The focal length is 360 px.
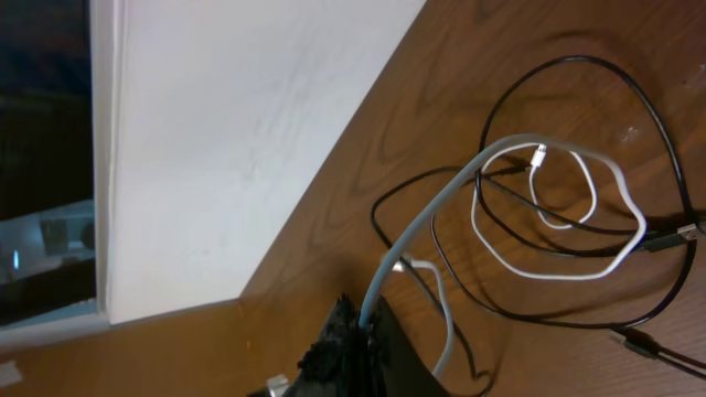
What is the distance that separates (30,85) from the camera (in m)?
1.240

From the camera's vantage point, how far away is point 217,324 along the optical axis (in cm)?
107.7

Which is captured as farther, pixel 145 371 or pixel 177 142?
pixel 145 371

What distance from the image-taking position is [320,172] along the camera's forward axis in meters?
0.723

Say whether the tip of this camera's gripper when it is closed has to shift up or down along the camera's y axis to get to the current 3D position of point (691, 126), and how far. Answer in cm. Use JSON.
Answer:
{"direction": "up", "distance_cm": 9.1}

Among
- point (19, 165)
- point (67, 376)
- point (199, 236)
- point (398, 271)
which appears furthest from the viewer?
point (19, 165)

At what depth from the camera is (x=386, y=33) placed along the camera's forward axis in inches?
20.07

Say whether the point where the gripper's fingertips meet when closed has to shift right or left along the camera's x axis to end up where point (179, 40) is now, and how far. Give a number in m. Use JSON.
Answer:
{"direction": "left", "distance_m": 0.196}

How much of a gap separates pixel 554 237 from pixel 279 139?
43.0 cm

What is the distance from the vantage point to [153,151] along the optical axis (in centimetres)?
52.6

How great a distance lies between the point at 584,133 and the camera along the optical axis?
34.4 cm

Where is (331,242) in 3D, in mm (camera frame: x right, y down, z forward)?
(-36, 89, 704)

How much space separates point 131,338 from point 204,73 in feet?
2.737

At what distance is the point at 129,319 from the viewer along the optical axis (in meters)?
0.968

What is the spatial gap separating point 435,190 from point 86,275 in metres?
0.858

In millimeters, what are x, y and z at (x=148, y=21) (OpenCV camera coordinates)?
(-216, -188, 381)

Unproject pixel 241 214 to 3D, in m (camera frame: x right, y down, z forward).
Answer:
(-0.228, 0.037, 0.750)

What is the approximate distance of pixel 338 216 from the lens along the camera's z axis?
0.683 m

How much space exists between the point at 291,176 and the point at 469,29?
1.347 feet

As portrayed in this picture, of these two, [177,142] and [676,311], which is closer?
[676,311]

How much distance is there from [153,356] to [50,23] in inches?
53.29

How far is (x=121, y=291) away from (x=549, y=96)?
93.1 centimetres

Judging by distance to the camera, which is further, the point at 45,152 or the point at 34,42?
the point at 34,42

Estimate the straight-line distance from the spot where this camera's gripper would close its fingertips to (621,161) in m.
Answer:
0.341

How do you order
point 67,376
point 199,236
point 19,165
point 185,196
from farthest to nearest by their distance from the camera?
1. point 19,165
2. point 67,376
3. point 199,236
4. point 185,196

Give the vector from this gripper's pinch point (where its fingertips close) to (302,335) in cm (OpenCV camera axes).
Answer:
(-10.6, 28.1, 71.6)

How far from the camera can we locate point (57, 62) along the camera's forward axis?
1.332 m
